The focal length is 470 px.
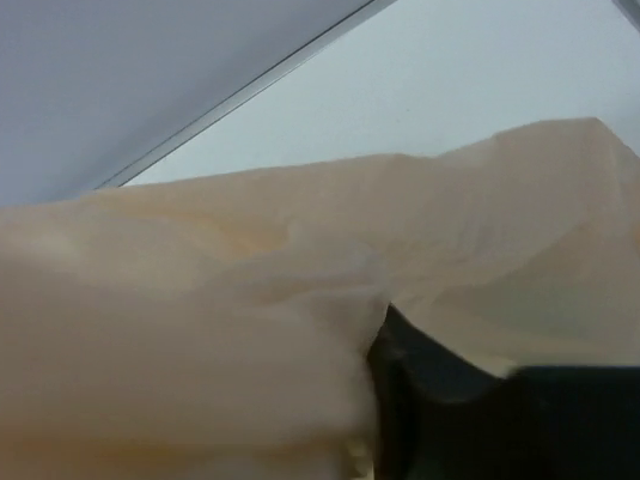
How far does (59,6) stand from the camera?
1.508ft

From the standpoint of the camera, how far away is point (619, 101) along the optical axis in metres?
0.35

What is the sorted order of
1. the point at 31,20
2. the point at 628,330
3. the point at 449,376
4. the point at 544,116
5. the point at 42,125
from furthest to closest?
the point at 42,125, the point at 31,20, the point at 544,116, the point at 628,330, the point at 449,376

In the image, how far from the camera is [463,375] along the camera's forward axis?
0.255 ft

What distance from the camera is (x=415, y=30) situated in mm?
470

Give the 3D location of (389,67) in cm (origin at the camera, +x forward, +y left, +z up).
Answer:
(47.3, -7.1, 17.5)

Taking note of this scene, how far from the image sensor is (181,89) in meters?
0.59

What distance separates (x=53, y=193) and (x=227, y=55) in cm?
36.4

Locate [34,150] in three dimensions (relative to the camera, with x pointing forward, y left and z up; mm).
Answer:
(628, 383, 121)

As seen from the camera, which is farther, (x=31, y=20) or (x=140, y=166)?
(x=140, y=166)

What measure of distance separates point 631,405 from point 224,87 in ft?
2.06

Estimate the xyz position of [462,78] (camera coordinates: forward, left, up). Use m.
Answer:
(0.427, -0.131, 0.149)

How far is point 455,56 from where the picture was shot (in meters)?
0.44

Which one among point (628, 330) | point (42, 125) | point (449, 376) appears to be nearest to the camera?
point (449, 376)

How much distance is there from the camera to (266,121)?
0.54m

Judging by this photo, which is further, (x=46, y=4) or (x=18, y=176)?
(x=18, y=176)

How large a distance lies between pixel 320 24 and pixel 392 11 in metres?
0.10

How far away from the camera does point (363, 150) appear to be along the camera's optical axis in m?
0.46

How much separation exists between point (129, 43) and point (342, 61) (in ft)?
0.78

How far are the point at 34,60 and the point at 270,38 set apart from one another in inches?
10.30

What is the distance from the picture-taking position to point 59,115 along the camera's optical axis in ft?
1.92

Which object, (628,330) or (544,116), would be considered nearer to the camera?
(628,330)

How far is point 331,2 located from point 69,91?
32.6 centimetres
